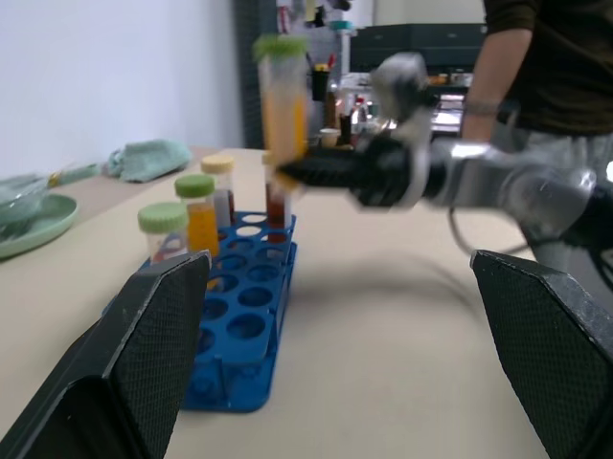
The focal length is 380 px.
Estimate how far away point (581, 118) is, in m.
0.880
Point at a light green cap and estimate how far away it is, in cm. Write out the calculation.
Location: (165, 217)
Edge pixels: (138, 218), (188, 218)
Span in pixels = 188 - 138 = 50 px
True span ≈ 3.3 cm
Distance from the camera = focal length × true span / span in pixels = 380 × 3.3 / 50 = 25.1 cm
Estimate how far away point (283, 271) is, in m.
0.331
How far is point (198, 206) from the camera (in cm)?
33.4
